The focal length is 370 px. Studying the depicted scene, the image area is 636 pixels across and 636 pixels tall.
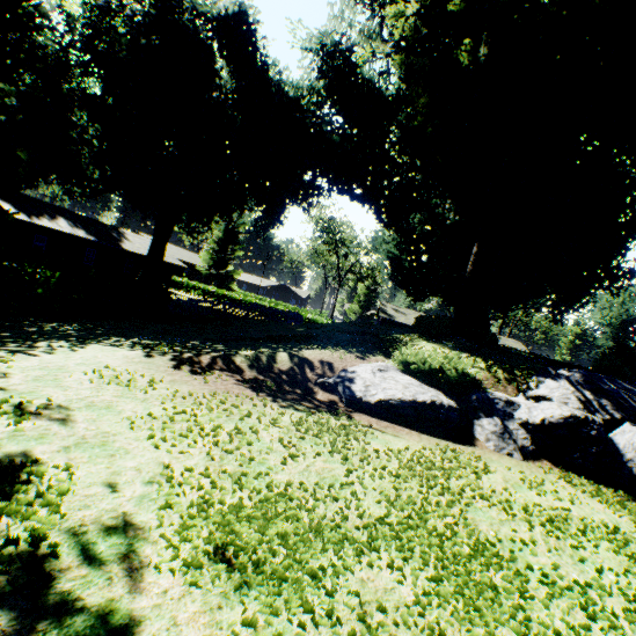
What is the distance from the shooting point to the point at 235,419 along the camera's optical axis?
7.36 m

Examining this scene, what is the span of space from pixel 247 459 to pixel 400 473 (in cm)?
287

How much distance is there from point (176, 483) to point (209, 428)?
6.51ft

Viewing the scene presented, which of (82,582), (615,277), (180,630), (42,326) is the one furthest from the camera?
(615,277)

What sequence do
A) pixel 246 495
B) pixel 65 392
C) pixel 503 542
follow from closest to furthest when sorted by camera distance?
pixel 246 495 < pixel 503 542 < pixel 65 392

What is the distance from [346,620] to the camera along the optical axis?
3151 mm

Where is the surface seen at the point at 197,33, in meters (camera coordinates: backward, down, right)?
(-30.05, -21.75, -9.13)

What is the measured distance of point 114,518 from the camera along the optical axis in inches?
147

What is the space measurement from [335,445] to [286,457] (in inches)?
62.5

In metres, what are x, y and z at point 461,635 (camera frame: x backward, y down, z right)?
(-3.29, 3.00, 1.36)

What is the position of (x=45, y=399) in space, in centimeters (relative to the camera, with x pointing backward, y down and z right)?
(-612, 133, -434)

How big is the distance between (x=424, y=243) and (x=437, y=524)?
3824cm

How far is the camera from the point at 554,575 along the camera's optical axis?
4737mm

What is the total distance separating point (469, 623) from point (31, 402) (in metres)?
6.52

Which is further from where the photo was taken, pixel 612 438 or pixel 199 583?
pixel 612 438

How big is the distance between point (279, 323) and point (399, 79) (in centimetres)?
1983

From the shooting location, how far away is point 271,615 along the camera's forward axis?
3014 millimetres

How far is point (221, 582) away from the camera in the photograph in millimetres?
3258

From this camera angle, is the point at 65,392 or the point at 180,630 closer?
the point at 180,630

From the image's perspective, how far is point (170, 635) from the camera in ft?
8.69

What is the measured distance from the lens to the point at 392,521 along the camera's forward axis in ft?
16.1

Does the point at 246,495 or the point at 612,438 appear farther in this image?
the point at 612,438

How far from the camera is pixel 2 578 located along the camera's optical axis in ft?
9.06
